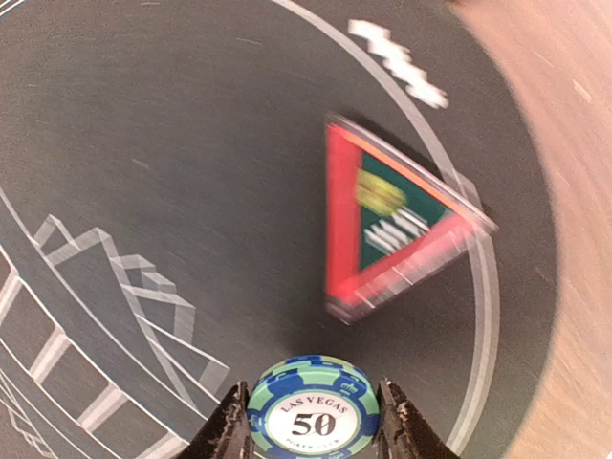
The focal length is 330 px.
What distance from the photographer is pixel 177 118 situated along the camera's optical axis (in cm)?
10.8

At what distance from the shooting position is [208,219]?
11.3 centimetres

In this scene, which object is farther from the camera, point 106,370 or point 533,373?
point 533,373

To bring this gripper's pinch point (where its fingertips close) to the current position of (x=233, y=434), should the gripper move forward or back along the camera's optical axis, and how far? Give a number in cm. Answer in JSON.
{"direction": "back", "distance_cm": 2.7}

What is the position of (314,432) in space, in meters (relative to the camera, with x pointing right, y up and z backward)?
(0.001, -0.057, -0.077)

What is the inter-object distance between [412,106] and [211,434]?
0.125 metres

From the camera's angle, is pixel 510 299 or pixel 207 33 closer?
pixel 207 33

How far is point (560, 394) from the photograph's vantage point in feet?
0.476

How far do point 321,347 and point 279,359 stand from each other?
0.057 feet

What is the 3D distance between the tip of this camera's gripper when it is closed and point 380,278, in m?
0.051

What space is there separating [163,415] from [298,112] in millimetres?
142

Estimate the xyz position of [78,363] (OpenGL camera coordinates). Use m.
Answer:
(-0.107, -0.063, -0.114)

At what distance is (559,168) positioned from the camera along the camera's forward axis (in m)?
0.126

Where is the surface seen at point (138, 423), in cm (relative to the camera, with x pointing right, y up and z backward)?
(-8.2, -9.3, -12.0)

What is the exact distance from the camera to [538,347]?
0.441ft

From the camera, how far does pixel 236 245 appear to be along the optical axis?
11.5 centimetres

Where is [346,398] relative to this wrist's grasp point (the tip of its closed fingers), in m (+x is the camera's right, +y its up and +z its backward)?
(0.008, 0.009, 0.014)

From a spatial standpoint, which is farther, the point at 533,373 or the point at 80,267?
the point at 533,373

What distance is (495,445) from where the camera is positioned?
14.1cm

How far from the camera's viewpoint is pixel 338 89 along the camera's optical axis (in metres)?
0.112

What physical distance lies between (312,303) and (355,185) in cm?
4.6

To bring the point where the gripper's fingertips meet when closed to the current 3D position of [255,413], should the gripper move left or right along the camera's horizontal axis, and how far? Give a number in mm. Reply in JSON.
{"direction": "left", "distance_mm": 17}

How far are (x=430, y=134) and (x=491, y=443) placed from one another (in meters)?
0.175

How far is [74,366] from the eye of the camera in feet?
0.374

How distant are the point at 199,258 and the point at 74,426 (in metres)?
0.127
